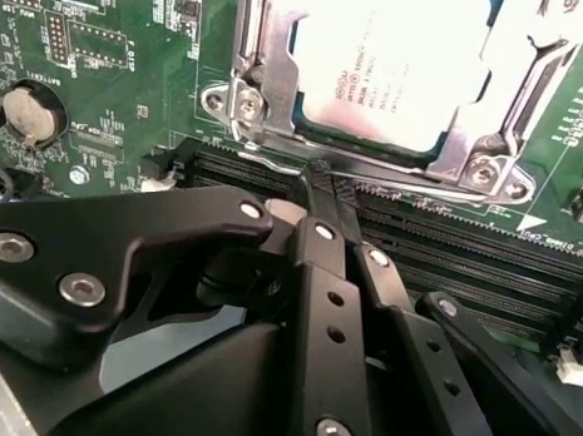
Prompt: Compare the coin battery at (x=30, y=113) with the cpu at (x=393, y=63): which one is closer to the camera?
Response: the cpu

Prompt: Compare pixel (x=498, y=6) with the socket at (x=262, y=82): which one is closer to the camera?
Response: pixel (x=498, y=6)

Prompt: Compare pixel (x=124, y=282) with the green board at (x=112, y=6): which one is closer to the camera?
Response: pixel (x=124, y=282)

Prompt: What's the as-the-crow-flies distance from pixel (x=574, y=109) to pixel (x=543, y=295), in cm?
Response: 6.3cm

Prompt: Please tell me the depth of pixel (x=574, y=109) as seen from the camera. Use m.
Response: 0.129m

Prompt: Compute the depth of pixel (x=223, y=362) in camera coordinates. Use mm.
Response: 75mm

